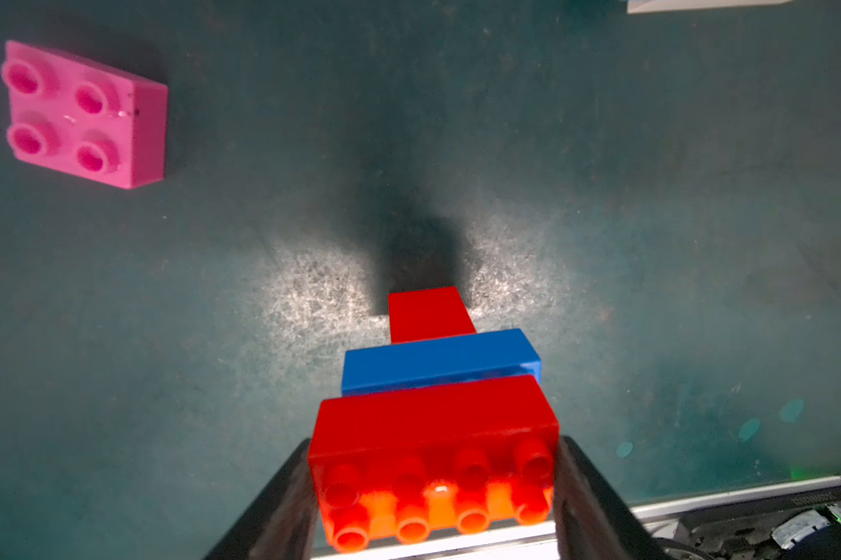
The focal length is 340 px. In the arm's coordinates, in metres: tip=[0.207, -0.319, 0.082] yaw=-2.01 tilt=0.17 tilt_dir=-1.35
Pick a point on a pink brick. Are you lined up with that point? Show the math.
Pink brick: at (88, 111)
Going straight down, the gripper lands at: (432, 466)
Offset right in the picture: about -0.096 m
Offset up in the picture: about 0.089 m
Picture right, in the arm's axes = (cos(yaw), sin(yaw)) = (cos(-2.01), sin(-2.01)) = (-0.425, -0.905)
Picture up, in the arm's axes = (-sin(yaw), cos(yaw)) = (0.905, -0.425)
Move = offset right * picture right + offset up * picture up = -0.096 * (-0.425, -0.905) + 0.089 * (0.905, -0.425) = (0.121, 0.049) m
Target = tip + move = (0.207, -0.319) + (0.121, 0.049) = (0.328, -0.270) m
Length of the move = sqrt(0.121^2 + 0.049^2) = 0.131 m
Lined up (within 0.02 m)? 0.131 >= 0.02, so no
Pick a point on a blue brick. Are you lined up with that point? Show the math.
Blue brick: at (472, 357)
Going straight down, the gripper lands at: (432, 466)
Offset right in the picture: about 0.014 m
Offset up in the picture: about 0.023 m
Picture right, in the arm's axes = (cos(yaw), sin(yaw)) = (cos(-2.01), sin(-2.01)) = (-0.425, -0.905)
Picture up, in the arm's axes = (-sin(yaw), cos(yaw)) = (0.905, -0.425)
Move = offset right * picture right + offset up * picture up = 0.014 * (-0.425, -0.905) + 0.023 * (0.905, -0.425) = (0.015, -0.022) m
Target = tip + move = (0.207, -0.319) + (0.015, -0.022) = (0.222, -0.341) m
Length of the move = sqrt(0.015^2 + (-0.022)^2) = 0.027 m
Lined up (within 0.02 m)? 0.027 >= 0.02, so no
